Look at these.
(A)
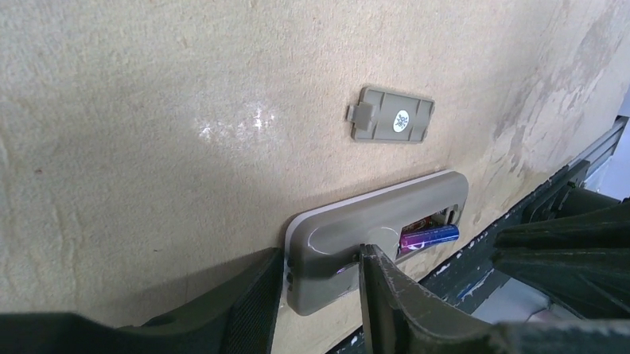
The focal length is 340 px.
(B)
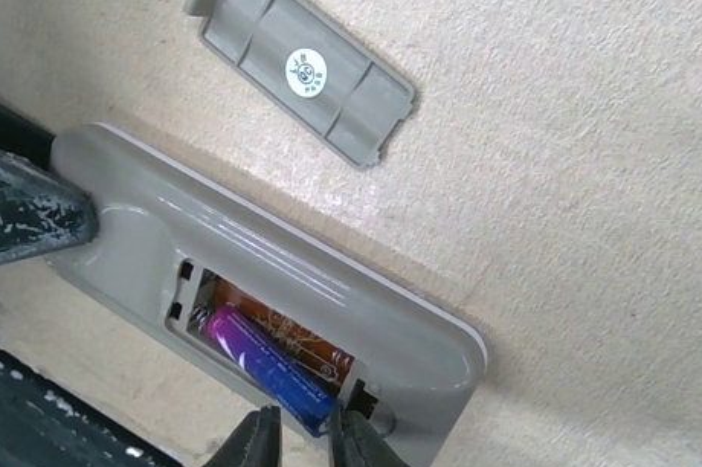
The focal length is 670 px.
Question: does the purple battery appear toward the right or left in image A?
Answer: right

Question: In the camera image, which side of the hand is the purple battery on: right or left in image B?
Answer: left

